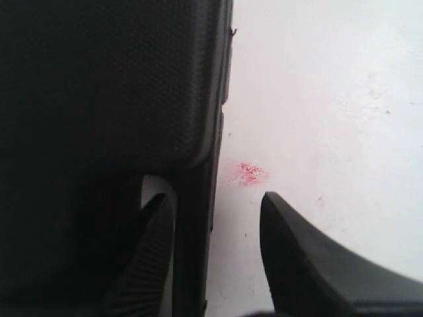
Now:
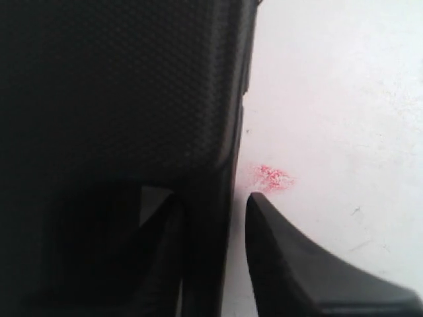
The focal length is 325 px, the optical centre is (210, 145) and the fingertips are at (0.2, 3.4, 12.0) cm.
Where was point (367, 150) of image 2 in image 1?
[326, 150]
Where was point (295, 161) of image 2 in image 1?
[268, 159]
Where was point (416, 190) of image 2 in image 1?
[366, 182]
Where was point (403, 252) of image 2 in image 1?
[359, 235]
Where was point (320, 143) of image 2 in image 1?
[288, 144]
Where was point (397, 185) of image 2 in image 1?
[351, 178]
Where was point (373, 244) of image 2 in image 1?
[333, 228]
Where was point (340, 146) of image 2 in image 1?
[304, 147]
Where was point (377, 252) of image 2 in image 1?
[337, 235]
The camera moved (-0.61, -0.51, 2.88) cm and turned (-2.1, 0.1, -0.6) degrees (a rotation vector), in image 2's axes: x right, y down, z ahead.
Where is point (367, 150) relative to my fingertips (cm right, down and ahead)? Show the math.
Match in image 1: (326, 150)
Lens distortion: small
Without the rotation = (326, 150) rotated by (2.1, -0.1, 0.6) degrees = (325, 139)
Shift in x = 325 - 367 = -42 px
Pixels from centre = 325 - 210 = 115 px
Depth = (focal length · move right - pixels from centre · move ahead) / shift = (325 · (-0.61) - 115 · 2.88) / (-42) = (-198.25 - 331.2) / (-42) = -529.45 / (-42) = 12.6 cm
Right of the camera = (x - centre x) · depth / focal length = (367 - 210) · 12.6 / 325 = 6.1 cm
Down from the camera = (y - centre y) · depth / focal length = (150 - 145) · 12.6 / 325 = 0.2 cm
Offset = (right, down, depth) - fingertips = (6.1, 0.2, 12.6) - (0.2, 3.4, 12.0) = (5.9, -3.2, 0.6) cm
If I closed now, would that point be between the fingertips? no
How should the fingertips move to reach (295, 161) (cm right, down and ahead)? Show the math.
Match in image 1: (268, 159)
Lens distortion: small
Without the rotation = (268, 159) rotated by (2.1, -0.1, 0.6) degrees = (267, 148)
Shift in x = 267 - 295 = -28 px
Pixels from centre = 267 - 210 = 57 px
Depth = (focal length · move right - pixels from centre · move ahead) / shift = (325 · (-0.61) - 57 · 2.88) / (-28) = (-198.25 - 164.16) / (-28) = -362.41 / (-28) = 12.9 cm
Right of the camera = (x - centre x) · depth / focal length = (295 - 210) · 12.9 / 325 = 3.4 cm
Down from the camera = (y - centre y) · depth / focal length = (161 - 145) · 12.9 / 325 = 0.6 cm
Offset = (right, down, depth) - fingertips = (3.4, 0.6, 12.9) - (0.2, 3.4, 12.0) = (3.2, -2.8, 0.9) cm
If I closed now, would that point be between the fingertips? no
